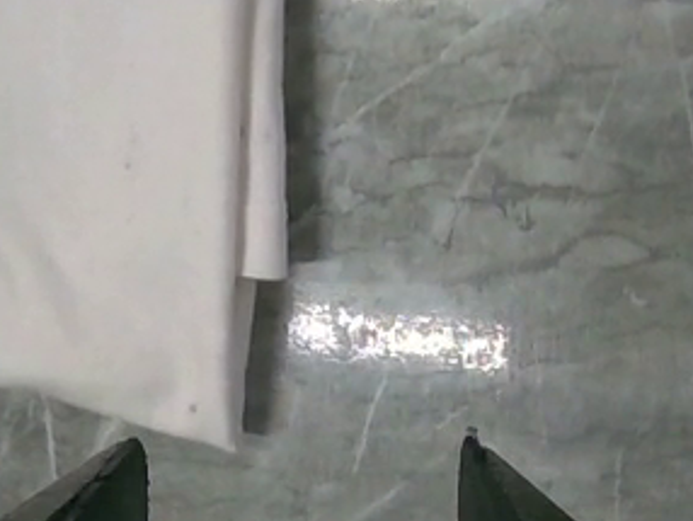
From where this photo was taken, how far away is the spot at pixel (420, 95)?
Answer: Around 246mm
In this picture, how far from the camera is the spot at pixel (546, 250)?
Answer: Around 239mm
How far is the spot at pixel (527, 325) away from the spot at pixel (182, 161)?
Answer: Around 99mm
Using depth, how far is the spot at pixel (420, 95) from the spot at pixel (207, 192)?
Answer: Around 60mm
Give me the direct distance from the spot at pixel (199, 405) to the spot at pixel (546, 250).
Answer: Around 107mm
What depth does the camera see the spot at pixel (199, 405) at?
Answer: Around 272mm
